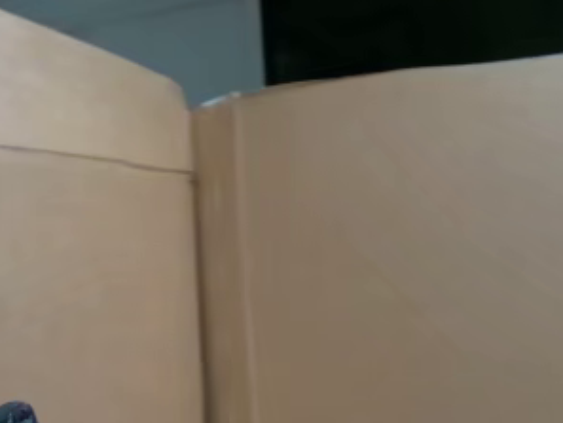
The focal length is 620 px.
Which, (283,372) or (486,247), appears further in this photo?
(283,372)

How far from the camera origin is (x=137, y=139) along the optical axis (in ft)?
2.868

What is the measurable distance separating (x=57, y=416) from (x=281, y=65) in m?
2.315

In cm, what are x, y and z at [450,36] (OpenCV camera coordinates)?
(68.9, -71.2, 246.1)

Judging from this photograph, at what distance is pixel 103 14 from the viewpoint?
3.318 m

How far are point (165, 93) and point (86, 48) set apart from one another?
170mm

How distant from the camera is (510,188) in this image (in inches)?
28.11

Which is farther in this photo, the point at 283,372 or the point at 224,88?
the point at 224,88

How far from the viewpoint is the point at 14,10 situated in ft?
11.885

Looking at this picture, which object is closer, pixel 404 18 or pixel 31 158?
pixel 31 158

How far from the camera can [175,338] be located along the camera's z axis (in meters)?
0.935

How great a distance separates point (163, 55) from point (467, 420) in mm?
2727

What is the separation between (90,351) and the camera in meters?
0.771

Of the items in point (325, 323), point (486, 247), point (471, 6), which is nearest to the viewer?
point (486, 247)

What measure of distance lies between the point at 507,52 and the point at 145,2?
1.820m

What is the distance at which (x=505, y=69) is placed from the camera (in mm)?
713

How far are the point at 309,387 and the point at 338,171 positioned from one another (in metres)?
0.310

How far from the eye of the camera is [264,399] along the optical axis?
924mm

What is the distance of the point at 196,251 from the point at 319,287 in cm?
22.6

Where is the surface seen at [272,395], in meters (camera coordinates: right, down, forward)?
(-0.012, 0.272, 0.915)

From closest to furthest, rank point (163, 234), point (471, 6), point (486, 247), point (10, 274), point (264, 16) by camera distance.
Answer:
point (10, 274)
point (486, 247)
point (163, 234)
point (471, 6)
point (264, 16)

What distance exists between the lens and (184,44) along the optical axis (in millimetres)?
3087

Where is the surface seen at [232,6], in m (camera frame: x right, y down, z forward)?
(-0.224, -0.961, 2.951)
